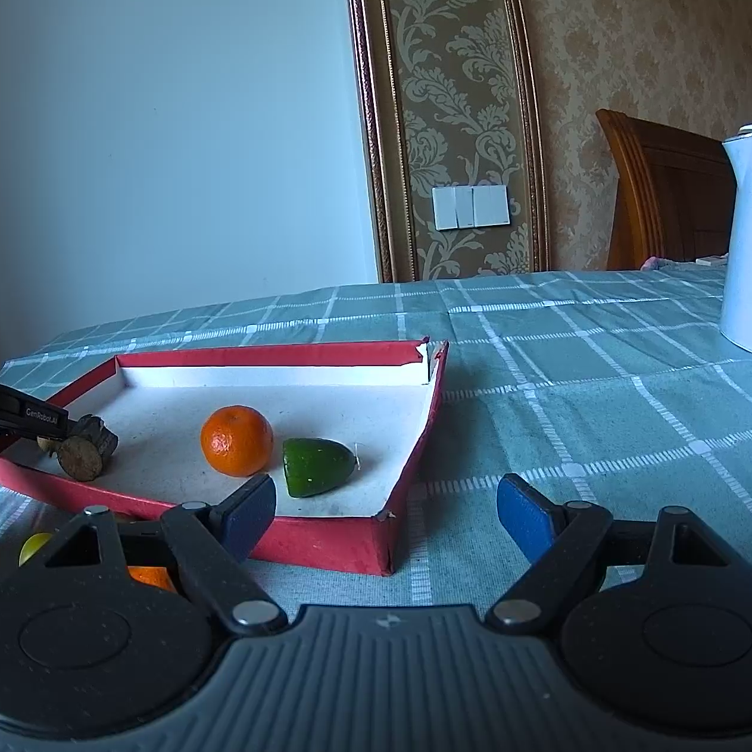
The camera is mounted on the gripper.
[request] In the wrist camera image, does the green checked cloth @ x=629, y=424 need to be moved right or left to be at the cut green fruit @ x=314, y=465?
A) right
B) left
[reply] B) left
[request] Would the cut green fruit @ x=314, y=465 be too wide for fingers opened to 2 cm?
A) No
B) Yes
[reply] B) Yes
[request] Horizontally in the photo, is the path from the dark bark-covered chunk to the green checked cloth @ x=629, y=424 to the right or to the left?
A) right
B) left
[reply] A) right
